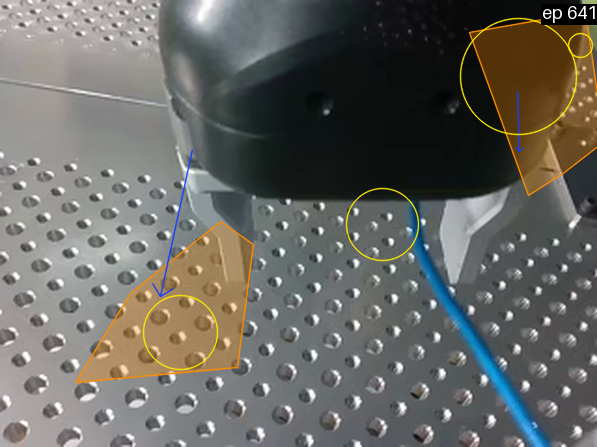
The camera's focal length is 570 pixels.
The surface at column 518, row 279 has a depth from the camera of 30.6 cm.
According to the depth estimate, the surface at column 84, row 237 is 28.6 cm from the camera.
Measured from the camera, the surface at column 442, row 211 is 33.5 cm away.
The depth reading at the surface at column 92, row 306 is 25.9 cm.
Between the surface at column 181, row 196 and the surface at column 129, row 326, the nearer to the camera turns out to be the surface at column 129, row 326.
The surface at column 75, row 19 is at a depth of 42.7 cm.
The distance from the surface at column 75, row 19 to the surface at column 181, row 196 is 20.2 cm.
